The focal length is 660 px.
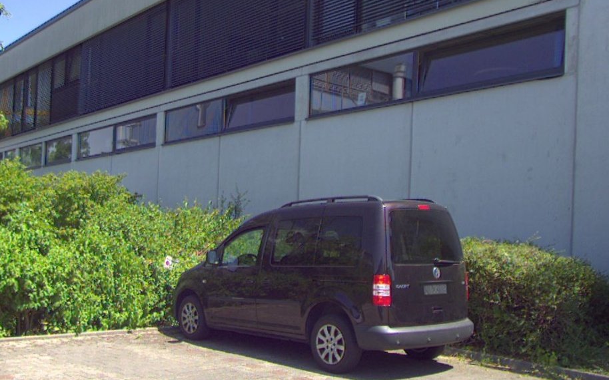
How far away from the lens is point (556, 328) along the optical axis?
8.10 metres

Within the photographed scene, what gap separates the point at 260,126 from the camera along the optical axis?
50.5 ft

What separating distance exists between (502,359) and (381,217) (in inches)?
96.2

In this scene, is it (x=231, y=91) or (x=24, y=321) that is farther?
(x=231, y=91)

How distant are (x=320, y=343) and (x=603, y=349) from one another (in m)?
3.24

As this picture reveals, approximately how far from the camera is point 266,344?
8538 millimetres

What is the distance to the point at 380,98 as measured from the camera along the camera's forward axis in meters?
13.1

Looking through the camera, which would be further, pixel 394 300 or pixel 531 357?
pixel 531 357

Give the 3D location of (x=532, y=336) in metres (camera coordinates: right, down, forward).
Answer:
(2.53, 1.61, 7.88)

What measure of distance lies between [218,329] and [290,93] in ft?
21.9

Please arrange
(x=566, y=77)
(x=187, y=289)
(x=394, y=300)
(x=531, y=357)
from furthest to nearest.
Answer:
(x=566, y=77)
(x=187, y=289)
(x=531, y=357)
(x=394, y=300)

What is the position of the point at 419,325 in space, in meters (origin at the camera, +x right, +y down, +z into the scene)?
(1.15, 1.35, 6.97)

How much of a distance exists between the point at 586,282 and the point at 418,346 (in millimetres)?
2273

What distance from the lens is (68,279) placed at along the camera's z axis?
9058 millimetres

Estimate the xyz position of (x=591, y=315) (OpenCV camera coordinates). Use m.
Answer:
(3.51, 1.52, 8.82)

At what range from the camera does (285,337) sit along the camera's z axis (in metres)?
8.88

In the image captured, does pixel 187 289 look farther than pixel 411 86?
No

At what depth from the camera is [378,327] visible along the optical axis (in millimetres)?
6724

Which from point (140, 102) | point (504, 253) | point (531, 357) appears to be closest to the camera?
point (531, 357)

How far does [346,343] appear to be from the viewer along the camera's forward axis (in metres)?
6.97

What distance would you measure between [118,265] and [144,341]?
67.6 inches

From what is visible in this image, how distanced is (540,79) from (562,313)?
4292 mm

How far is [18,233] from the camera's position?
27.8 ft
